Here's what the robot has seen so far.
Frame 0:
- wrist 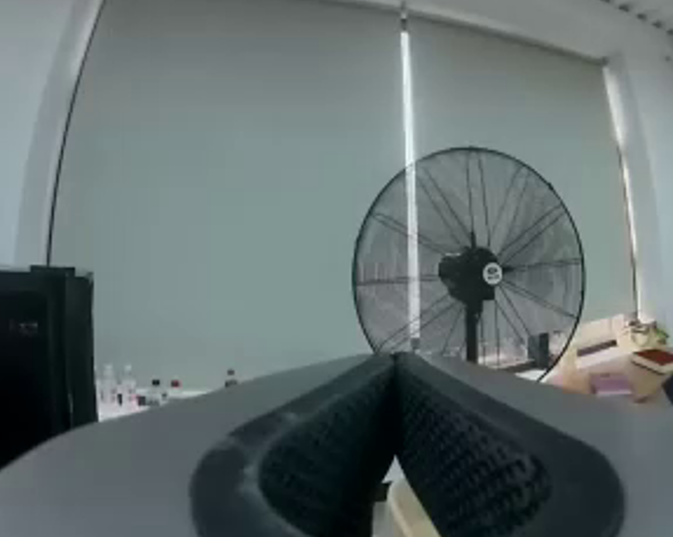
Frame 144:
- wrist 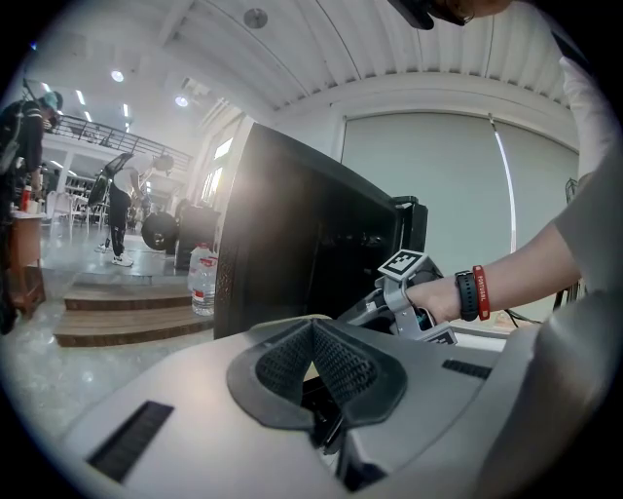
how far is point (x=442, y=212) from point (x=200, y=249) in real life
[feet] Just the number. 8
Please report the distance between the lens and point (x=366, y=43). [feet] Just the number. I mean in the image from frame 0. 6
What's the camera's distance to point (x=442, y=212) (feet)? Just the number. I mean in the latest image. 3
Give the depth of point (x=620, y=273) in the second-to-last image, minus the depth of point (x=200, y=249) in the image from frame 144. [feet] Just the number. 2
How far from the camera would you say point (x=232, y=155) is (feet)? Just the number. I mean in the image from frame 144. 9
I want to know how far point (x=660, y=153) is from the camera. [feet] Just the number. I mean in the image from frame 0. 6
